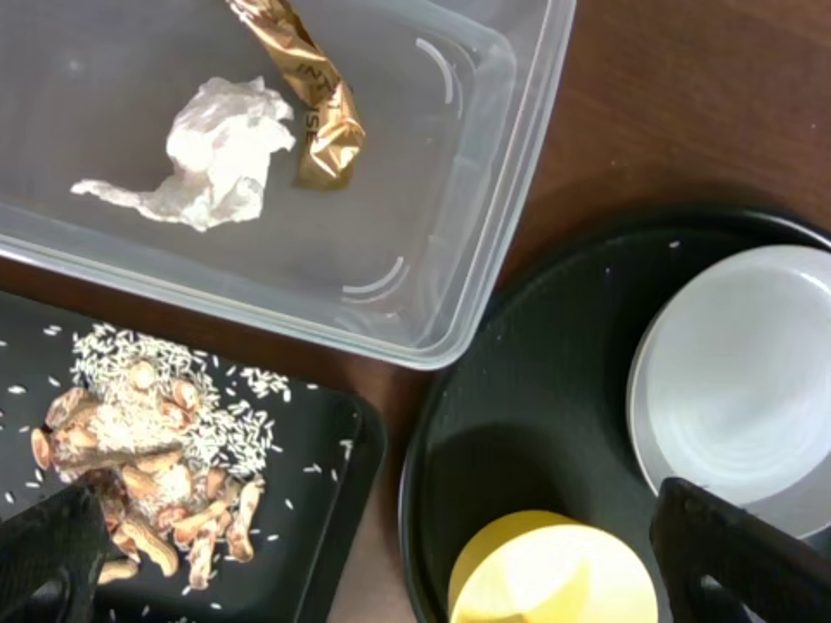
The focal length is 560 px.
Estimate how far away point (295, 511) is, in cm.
33.4
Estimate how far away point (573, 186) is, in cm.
34.0
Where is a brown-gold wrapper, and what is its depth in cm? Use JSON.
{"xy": [334, 130], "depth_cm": 28.5}
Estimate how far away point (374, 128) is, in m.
0.321
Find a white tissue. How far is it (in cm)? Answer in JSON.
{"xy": [227, 137], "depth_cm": 26.1}
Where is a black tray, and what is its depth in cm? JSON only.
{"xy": [518, 447], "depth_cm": 34.7}
